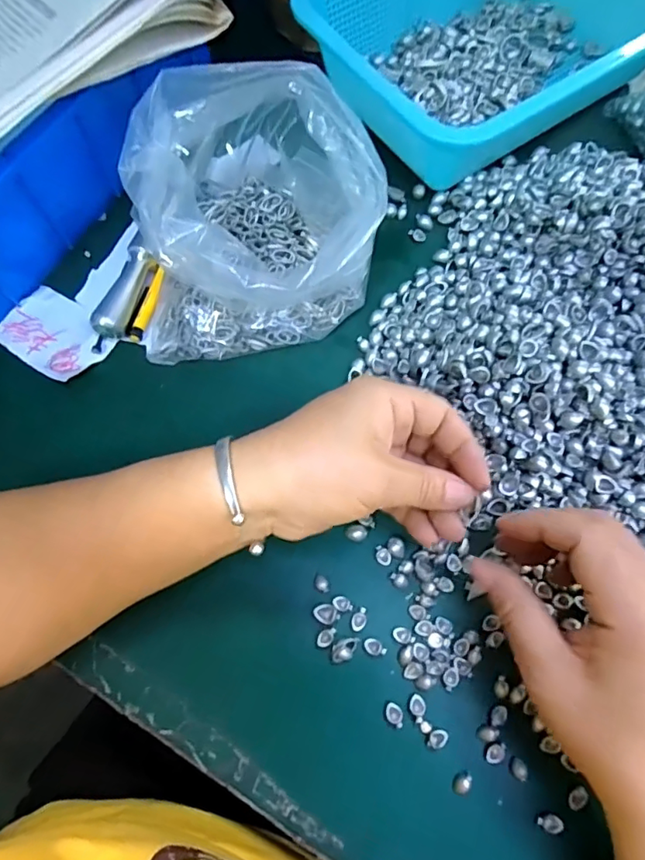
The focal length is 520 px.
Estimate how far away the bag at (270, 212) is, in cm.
32.1
